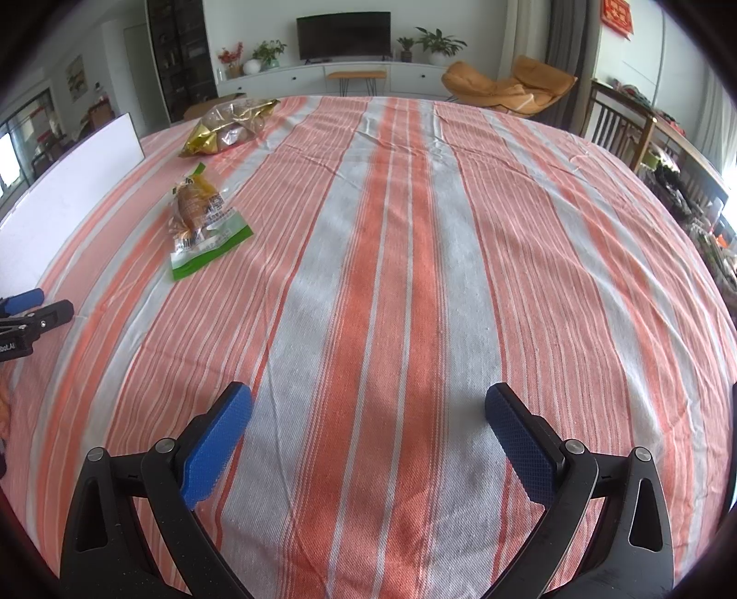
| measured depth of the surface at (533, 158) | 10.2 in. |
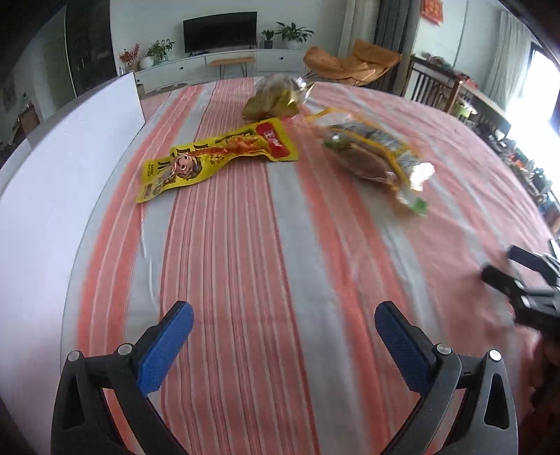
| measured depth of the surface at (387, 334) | 3.5 in. |
